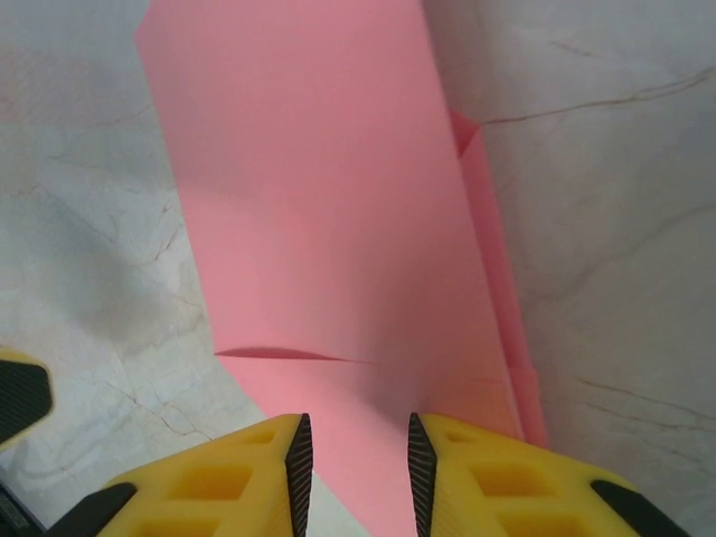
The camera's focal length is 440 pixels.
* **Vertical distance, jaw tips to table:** 1.5 centimetres
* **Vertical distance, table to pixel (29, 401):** 4.1 centimetres
